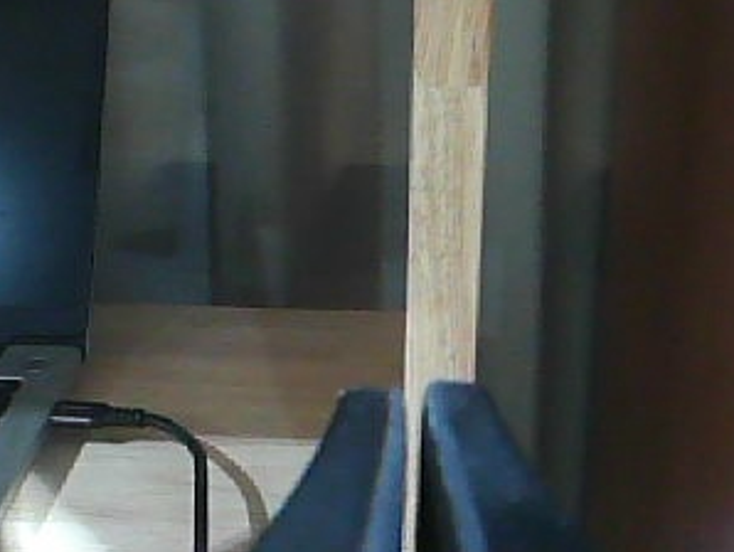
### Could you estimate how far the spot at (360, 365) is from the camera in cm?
58

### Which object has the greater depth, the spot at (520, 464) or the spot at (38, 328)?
spot at (38, 328)

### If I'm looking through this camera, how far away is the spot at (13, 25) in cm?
55

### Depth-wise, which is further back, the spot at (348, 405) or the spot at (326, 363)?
spot at (326, 363)

